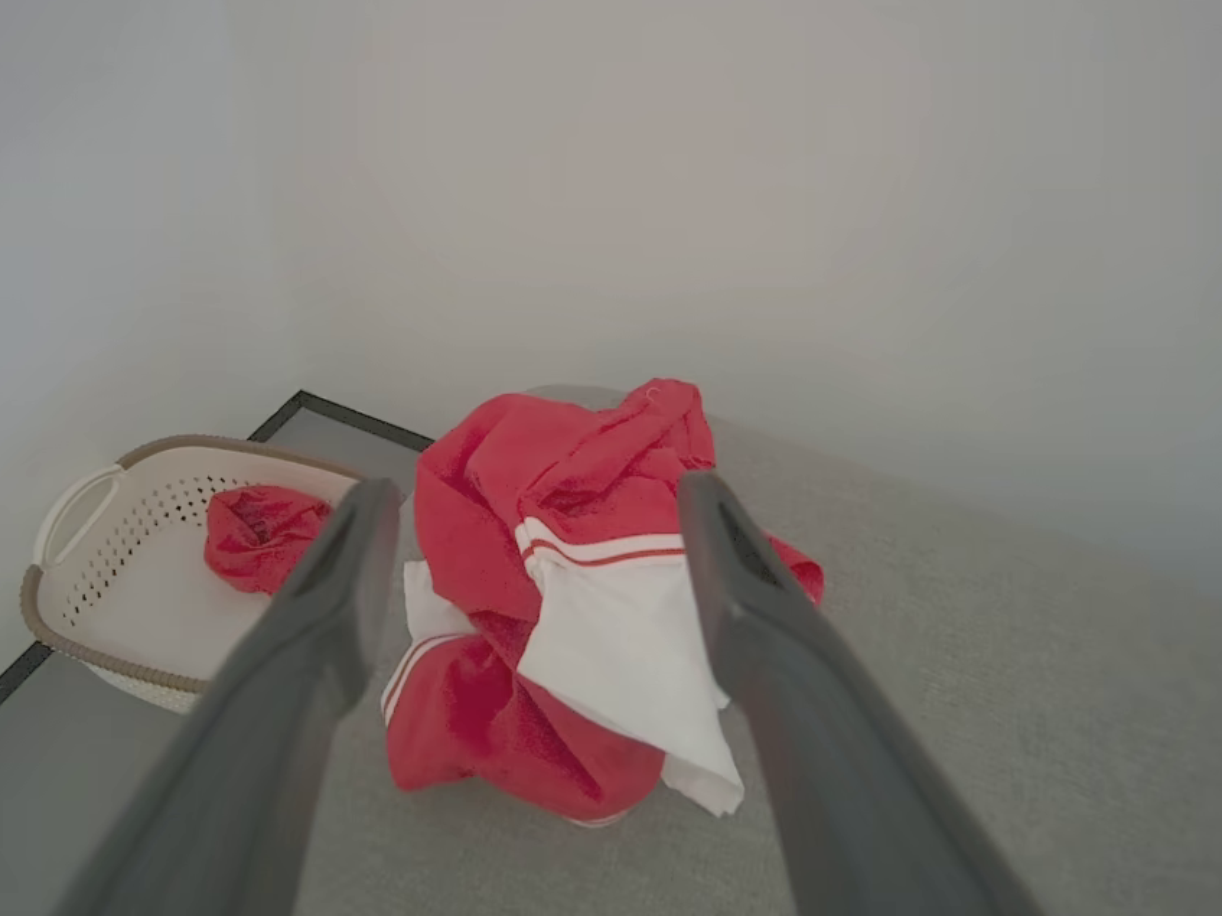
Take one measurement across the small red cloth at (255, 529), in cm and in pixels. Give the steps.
Actual size ~ 10.6 cm
Opposite edges: (222, 576), (286, 487)
Size in the image = sqrt((286 - 222)**2 + (576 - 487)**2) = 110 px
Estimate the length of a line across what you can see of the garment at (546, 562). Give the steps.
Actual size ~ 20.1 cm
Opposite edges: (532, 397), (568, 817)
Size in the image = sqrt((568 - 532)**2 + (817 - 397)**2) = 422 px
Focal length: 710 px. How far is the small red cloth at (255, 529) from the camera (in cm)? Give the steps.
Depth = focal length * actual size / size in the image = 710 * 10.6 / 110 = 68.4 cm
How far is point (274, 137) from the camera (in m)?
0.708
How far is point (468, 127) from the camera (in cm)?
61.5
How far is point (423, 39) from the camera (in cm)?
58.1
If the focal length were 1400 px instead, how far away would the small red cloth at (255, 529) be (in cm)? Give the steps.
Depth = focal length * actual size / size in the image = 1400 * 10.6 / 110 = 134.9 cm
